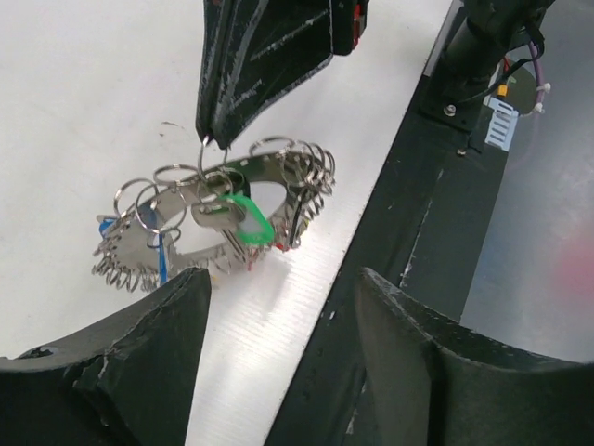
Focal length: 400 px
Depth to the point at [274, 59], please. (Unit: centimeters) About 17.4 centimeters from the camera.
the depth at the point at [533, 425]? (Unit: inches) The point at [533, 425] sits about 1.9 inches away.
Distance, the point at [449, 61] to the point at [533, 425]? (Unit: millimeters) Around 522 millimeters.
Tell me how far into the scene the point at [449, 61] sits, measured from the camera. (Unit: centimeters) That's 49.4 centimeters.
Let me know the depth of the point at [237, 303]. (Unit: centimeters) Roughly 37.7 centimeters.
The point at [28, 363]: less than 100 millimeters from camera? yes
